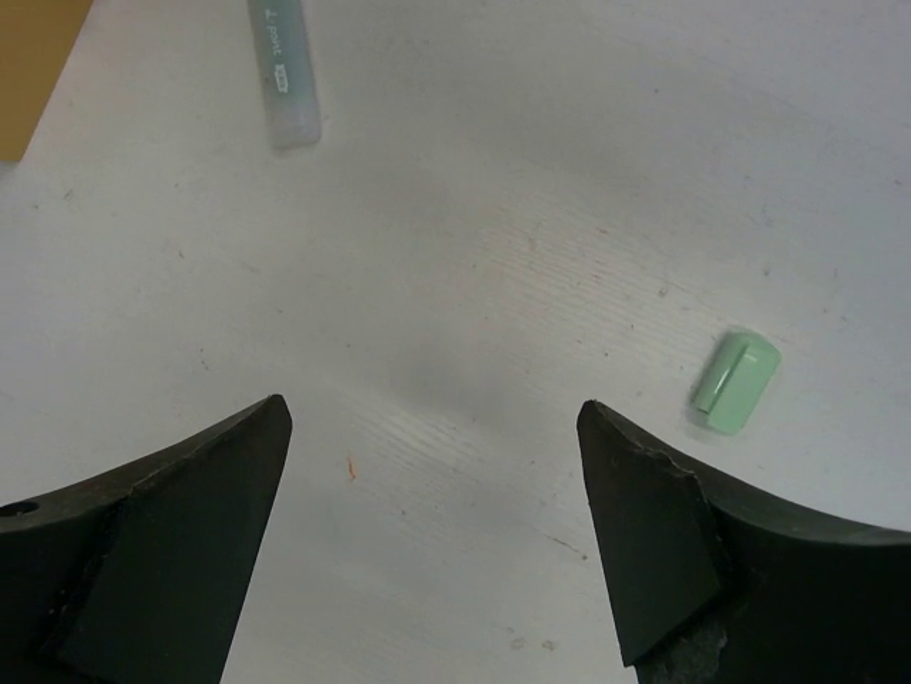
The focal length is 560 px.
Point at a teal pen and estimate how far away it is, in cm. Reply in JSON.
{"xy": [279, 29], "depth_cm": 26.7}
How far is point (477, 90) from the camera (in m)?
0.261
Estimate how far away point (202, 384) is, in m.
0.279
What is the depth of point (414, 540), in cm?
27.5
